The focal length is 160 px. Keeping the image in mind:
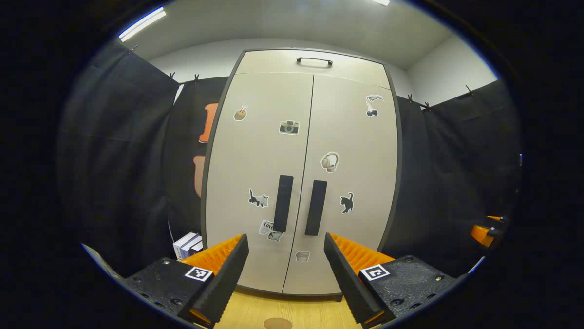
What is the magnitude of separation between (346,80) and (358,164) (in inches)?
12.06

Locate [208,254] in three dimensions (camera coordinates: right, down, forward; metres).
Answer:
(-0.065, 0.082, 0.091)

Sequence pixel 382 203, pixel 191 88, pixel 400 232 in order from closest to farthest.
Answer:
pixel 382 203, pixel 400 232, pixel 191 88

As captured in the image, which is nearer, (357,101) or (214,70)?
(357,101)

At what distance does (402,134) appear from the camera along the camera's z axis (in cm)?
71.4

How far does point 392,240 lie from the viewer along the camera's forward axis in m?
0.683

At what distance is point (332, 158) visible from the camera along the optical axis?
39.0cm

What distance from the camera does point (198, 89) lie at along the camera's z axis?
902 millimetres

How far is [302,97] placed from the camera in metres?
0.408

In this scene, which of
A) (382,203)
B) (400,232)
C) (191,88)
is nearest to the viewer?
(382,203)

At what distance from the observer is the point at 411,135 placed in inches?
28.15

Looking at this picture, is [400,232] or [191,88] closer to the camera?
[400,232]

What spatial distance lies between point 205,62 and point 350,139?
144.7 cm

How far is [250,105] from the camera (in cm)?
40.5

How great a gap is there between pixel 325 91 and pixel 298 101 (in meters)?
0.091

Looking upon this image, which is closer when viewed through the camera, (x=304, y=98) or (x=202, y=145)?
(x=304, y=98)

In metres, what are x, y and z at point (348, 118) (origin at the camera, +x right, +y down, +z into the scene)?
(0.159, -0.145, 0.399)

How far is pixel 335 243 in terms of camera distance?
121 millimetres

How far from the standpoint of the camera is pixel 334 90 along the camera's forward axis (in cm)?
40.9

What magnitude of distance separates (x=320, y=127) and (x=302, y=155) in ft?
0.323

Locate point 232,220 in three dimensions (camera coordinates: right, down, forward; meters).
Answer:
(-0.162, 0.172, 0.377)

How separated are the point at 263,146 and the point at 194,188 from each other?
0.733 meters

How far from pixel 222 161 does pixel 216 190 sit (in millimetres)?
93
